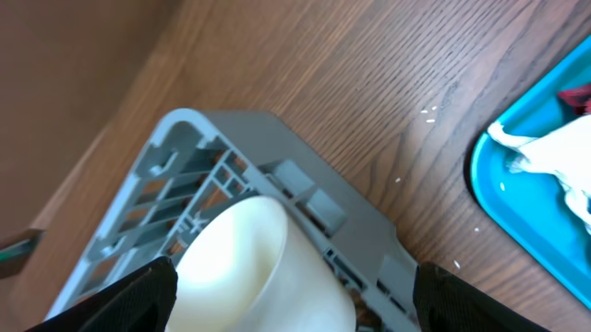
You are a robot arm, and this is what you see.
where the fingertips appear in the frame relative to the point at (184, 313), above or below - above
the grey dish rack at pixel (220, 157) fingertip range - 8 in
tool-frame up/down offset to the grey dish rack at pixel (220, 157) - 2 in down
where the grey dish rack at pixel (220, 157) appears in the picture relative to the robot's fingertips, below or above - above
